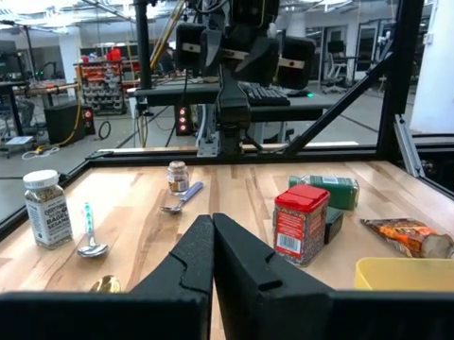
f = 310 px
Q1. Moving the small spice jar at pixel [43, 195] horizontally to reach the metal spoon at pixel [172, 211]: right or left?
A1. right

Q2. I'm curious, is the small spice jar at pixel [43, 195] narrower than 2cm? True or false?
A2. False.

